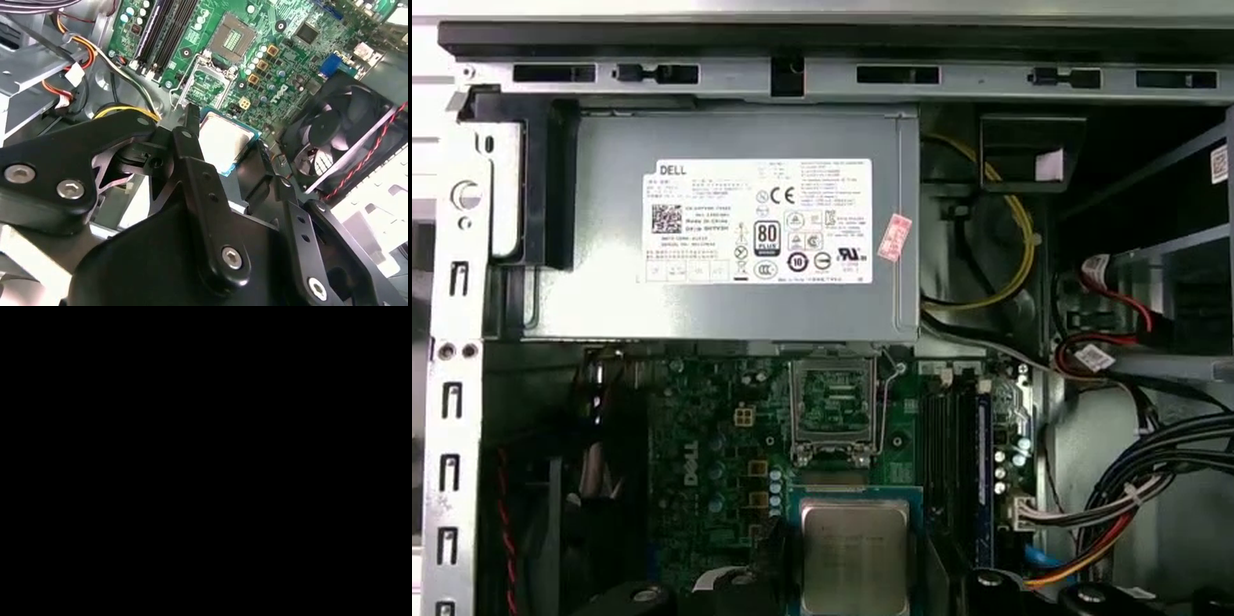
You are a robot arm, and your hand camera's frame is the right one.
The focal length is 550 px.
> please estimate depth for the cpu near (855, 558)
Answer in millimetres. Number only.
143
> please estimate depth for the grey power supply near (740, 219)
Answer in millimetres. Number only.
185
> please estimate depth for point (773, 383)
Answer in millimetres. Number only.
323
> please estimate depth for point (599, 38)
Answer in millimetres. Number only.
174
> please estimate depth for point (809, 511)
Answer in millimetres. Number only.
145
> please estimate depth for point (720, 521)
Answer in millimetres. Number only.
317
